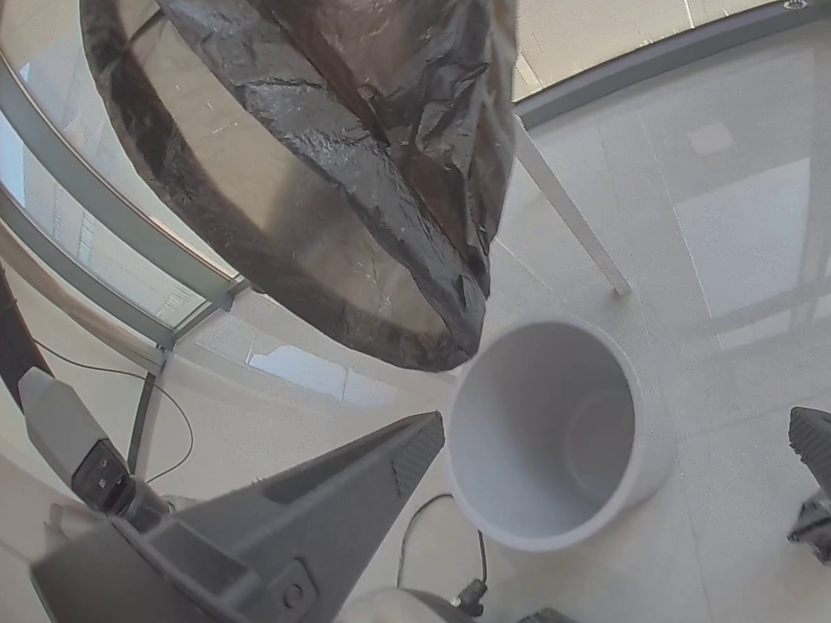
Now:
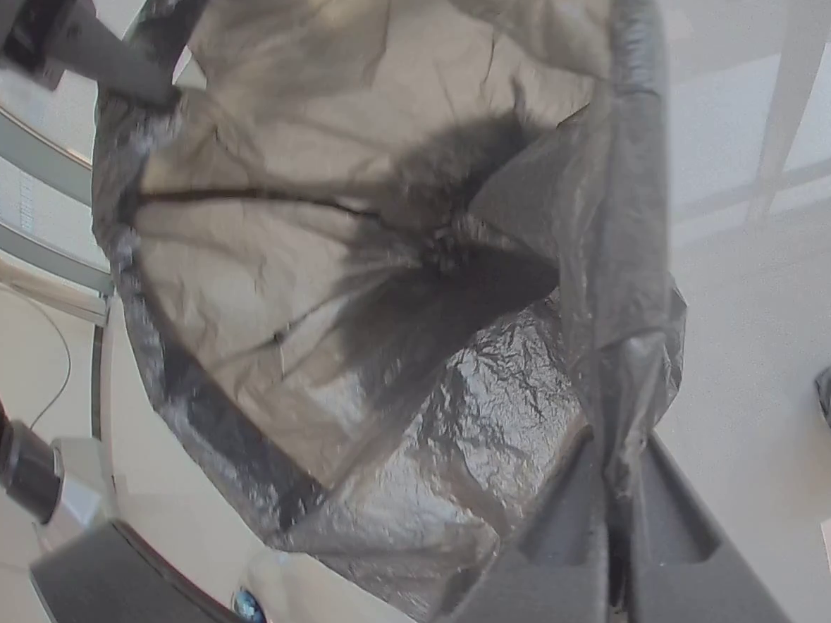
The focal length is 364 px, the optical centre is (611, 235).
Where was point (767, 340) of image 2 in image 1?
[767, 468]
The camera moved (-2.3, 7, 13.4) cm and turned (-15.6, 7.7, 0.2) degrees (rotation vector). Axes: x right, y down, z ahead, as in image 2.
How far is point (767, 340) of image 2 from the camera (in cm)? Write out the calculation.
Match in image 1: (767, 468)
Lens distortion: too large to triangulate
Estimated depth: about 36.6 cm
